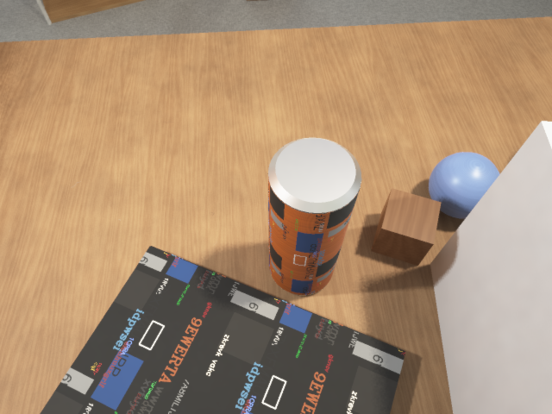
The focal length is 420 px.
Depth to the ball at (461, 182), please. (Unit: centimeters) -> 33.3
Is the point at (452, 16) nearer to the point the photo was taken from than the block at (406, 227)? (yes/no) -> no
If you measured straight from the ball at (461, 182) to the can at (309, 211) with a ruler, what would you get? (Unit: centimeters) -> 17.1
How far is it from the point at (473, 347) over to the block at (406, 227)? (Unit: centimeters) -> 9.6
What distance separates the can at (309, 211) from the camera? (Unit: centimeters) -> 22.4
